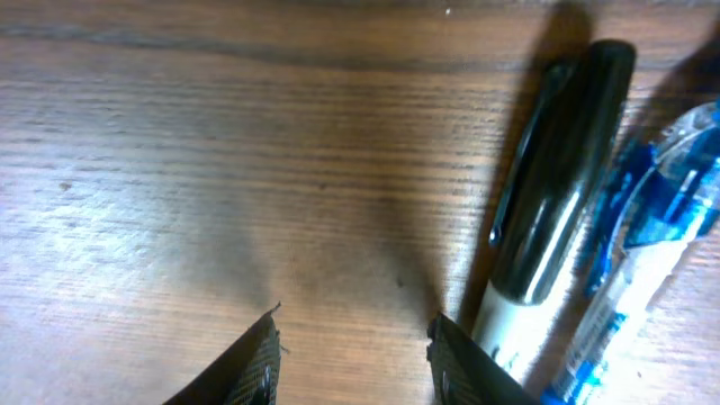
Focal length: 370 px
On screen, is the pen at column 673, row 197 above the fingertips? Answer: Yes.
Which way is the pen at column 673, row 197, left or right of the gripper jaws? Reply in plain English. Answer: To line up with the pen at column 673, row 197, the gripper must shift right.
